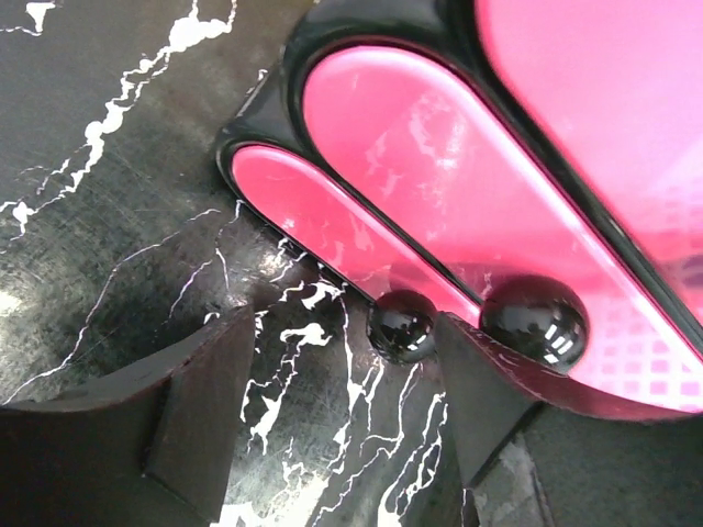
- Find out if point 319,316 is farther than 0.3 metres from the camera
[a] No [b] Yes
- a
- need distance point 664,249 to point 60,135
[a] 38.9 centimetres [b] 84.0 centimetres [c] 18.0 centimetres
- c
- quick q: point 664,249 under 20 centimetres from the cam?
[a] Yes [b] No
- a
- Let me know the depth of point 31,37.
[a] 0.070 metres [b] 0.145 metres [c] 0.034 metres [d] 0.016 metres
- b
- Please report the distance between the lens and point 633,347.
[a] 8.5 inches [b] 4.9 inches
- b
